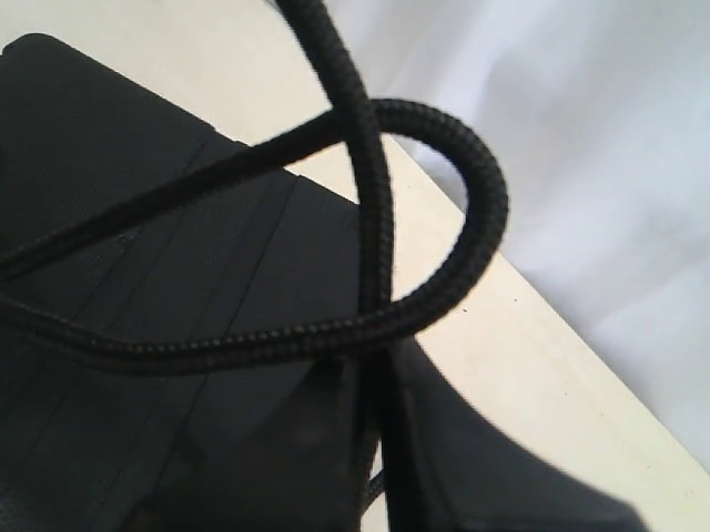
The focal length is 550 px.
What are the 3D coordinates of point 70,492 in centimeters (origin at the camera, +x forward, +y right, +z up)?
(16.4, -8.4, -7.4)

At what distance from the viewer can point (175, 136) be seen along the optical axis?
0.270 meters

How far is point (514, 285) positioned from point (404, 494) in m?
0.376

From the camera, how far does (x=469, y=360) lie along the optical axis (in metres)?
0.361

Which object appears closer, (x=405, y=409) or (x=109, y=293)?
(x=405, y=409)

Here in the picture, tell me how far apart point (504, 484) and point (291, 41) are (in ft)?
1.606

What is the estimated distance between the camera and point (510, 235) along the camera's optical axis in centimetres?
44.8

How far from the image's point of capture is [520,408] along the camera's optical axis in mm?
357

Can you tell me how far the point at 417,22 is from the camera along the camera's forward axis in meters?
0.430

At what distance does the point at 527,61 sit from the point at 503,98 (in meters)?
0.031

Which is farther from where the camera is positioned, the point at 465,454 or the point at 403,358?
the point at 403,358

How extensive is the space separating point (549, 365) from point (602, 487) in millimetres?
83

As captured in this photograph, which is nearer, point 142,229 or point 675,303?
point 142,229

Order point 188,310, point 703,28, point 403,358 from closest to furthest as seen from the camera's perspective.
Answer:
point 403,358 < point 188,310 < point 703,28

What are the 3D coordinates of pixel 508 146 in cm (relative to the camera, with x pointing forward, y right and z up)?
(42.4, 12.0, 7.5)

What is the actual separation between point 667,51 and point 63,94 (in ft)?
1.108

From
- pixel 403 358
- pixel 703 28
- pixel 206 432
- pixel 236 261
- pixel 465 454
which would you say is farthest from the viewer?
pixel 703 28

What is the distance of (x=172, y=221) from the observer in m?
0.238

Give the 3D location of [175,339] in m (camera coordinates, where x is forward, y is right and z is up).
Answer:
(0.206, -0.067, -0.036)

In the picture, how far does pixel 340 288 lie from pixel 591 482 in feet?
0.720

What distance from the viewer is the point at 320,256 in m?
0.270

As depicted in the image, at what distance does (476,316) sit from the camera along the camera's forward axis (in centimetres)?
39.1

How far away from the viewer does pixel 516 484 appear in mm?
60
